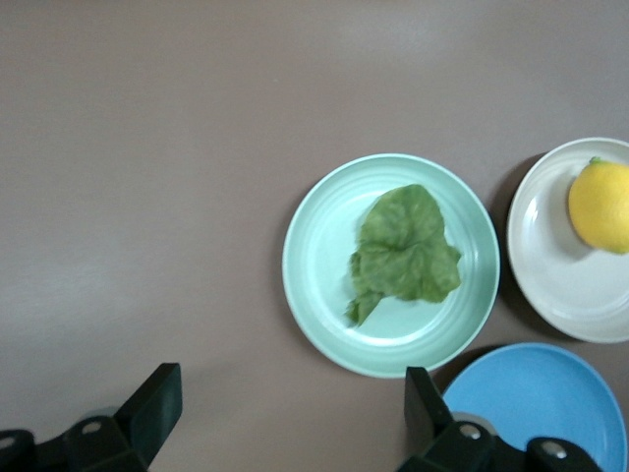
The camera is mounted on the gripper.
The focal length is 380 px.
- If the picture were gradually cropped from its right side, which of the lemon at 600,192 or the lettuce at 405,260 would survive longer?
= the lettuce
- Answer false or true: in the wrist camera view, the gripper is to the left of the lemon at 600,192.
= true
